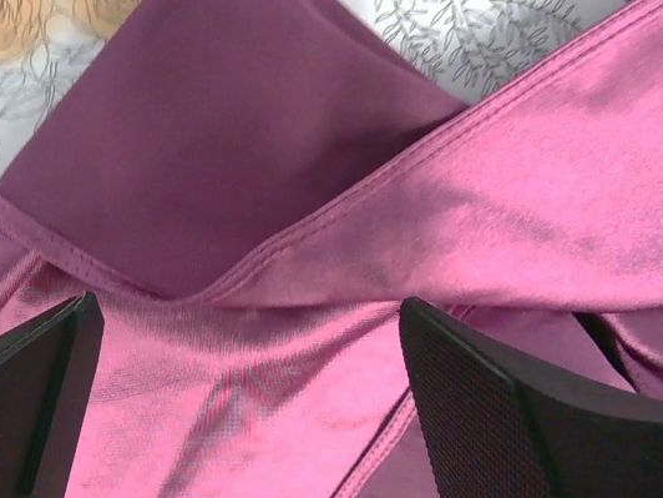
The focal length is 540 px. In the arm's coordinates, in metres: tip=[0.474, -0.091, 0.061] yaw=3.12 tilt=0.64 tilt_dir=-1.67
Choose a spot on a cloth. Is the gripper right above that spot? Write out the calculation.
Cloth: at (580, 199)
Spot straight below the gripper: (244, 286)
Offset right in the image ≈ 0.104 m
Offset up in the image ≈ 0.025 m
Image right, in the arm's axes = (cos(yaw), sin(yaw)) = (cos(3.12), sin(3.12)) = (-1.000, 0.022)
Image up, in the arm's axes = (-sin(yaw), cos(yaw)) = (-0.022, -1.000)
Move = offset right * image right + offset up * image up = 0.104 * (-1.000, 0.022) + 0.025 * (-0.022, -1.000) = (-0.105, -0.023) m
Target = tip + move = (0.474, -0.091) + (-0.105, -0.023) = (0.369, -0.114) m
Length of the move = sqrt((-0.105)^2 + (-0.023)^2) = 0.107 m
Lined up (within 0.02 m)? 0.107 >= 0.02, so no
